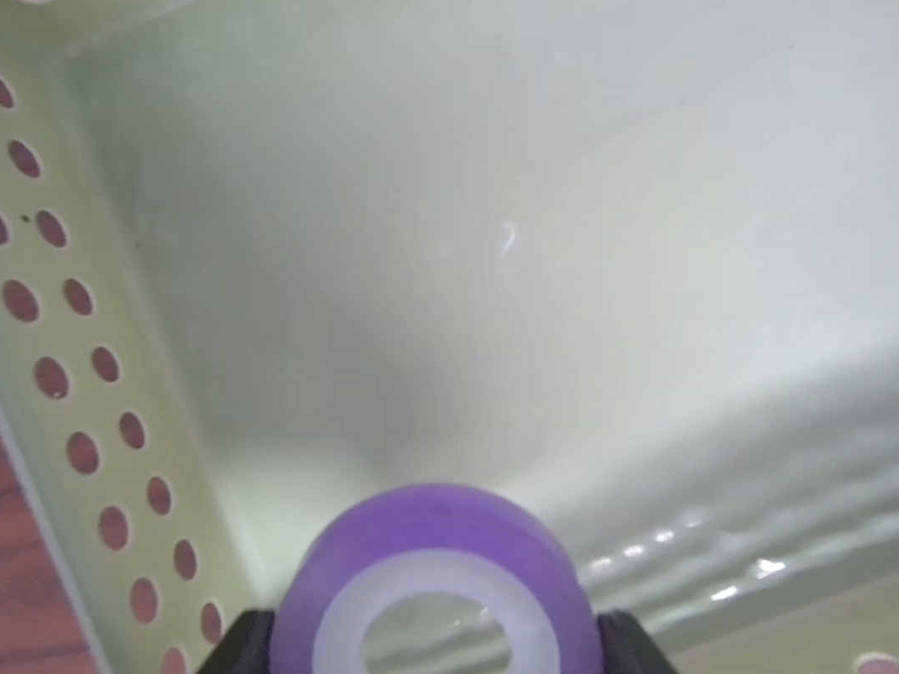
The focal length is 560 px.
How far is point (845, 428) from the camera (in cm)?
14.1
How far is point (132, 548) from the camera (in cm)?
11.8
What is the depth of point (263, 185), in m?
0.141
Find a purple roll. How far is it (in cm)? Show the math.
Location: (432, 538)
Edges: (274, 624), (595, 624)
Size in pixels = 595 − 274 = 321 px
True size ≈ 4.6 cm
Distance = focal length × true size ÷ size in pixels = 560 × 4.6 ÷ 321 = 8.0 cm
